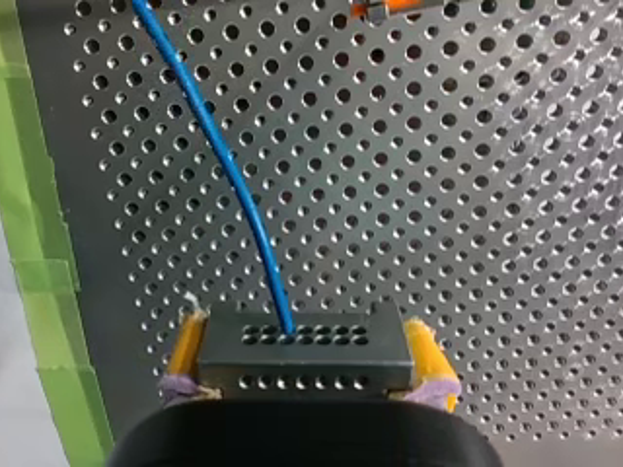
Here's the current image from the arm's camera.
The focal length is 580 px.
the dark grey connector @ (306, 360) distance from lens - 10.9 centimeters
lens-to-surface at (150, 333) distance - 41.6 centimeters
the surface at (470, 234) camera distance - 37.8 centimeters
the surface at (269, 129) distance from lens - 35.2 centimeters
